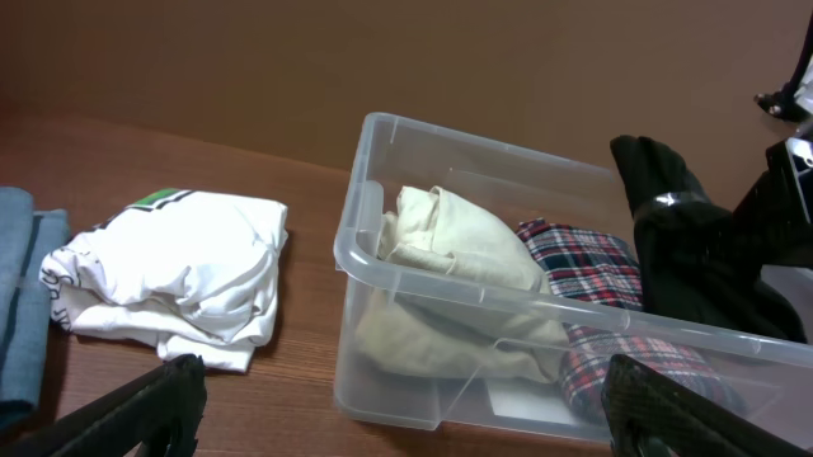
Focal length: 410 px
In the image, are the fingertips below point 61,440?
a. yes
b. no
b. no
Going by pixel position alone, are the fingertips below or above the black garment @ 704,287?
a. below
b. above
a. below
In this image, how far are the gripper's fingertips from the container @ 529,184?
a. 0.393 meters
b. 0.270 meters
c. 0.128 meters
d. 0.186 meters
a. 0.393 meters
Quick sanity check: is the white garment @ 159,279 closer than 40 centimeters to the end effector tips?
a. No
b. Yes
b. Yes
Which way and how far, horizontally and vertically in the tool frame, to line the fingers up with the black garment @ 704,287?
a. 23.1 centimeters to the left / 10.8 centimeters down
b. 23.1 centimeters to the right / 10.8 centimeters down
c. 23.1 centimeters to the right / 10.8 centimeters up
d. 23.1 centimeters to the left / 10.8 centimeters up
b. 23.1 centimeters to the right / 10.8 centimeters down
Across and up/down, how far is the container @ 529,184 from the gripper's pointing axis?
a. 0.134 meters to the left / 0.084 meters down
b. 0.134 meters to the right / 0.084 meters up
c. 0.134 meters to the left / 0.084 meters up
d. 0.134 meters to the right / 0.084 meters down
d. 0.134 meters to the right / 0.084 meters down
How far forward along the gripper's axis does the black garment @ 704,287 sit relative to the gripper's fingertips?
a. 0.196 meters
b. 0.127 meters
a. 0.196 meters
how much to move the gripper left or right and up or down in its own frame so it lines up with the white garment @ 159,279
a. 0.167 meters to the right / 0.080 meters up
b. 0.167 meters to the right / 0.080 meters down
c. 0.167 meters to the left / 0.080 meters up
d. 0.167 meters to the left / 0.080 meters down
d. 0.167 meters to the left / 0.080 meters down
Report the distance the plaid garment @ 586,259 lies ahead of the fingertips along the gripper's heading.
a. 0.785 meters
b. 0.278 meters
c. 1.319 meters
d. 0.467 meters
b. 0.278 meters
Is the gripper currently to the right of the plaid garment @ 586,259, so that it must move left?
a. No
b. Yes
a. No
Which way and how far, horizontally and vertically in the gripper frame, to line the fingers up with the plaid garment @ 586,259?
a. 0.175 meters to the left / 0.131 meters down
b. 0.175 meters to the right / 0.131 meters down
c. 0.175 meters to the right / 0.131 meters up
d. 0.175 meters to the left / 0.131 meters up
b. 0.175 meters to the right / 0.131 meters down
